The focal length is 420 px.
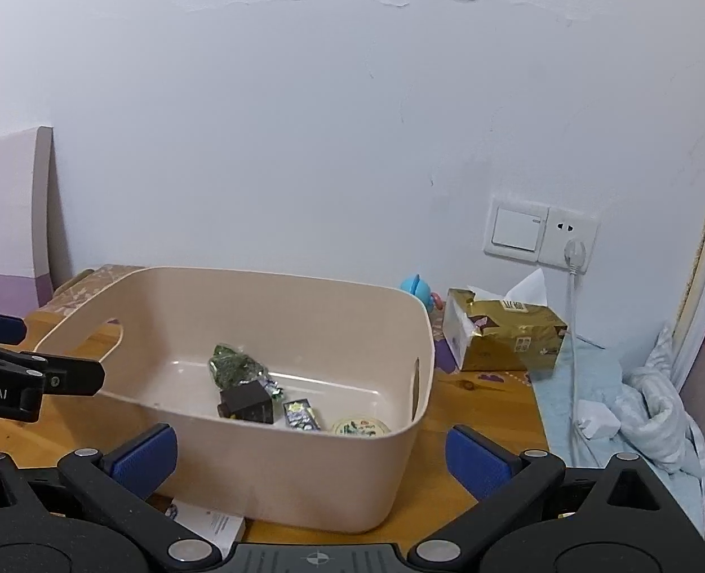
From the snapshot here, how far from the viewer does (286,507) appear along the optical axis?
0.814ft

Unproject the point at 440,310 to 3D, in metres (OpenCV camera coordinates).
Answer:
(0.124, 0.032, 0.580)

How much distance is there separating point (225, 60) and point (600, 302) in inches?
27.07

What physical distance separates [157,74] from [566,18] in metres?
0.619

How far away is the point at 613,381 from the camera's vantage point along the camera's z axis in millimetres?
512

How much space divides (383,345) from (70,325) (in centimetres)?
28.9

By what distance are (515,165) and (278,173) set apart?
34.6 centimetres

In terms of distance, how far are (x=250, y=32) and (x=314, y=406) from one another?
52.0cm

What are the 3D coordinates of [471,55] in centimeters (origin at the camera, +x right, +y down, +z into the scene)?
(16.7, -31.8, 49.8)

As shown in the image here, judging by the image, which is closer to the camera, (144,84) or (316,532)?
(316,532)

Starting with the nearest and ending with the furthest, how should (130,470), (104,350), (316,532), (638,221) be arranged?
1. (130,470)
2. (316,532)
3. (104,350)
4. (638,221)

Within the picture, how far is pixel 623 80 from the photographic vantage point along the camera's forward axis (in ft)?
1.520

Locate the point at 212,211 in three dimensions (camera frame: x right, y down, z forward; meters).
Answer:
(-0.224, -0.125, 0.649)

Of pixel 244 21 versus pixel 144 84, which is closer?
pixel 244 21

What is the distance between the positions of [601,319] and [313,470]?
0.582 meters

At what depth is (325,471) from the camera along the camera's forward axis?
22.4 cm

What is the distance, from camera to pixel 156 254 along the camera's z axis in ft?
2.289

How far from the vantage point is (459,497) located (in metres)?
0.307

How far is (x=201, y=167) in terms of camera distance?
0.621 metres

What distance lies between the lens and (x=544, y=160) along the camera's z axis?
1.767 ft

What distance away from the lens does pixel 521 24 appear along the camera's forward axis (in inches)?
18.33

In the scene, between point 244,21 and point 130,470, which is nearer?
point 130,470

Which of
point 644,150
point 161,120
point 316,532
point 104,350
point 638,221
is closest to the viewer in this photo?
point 316,532
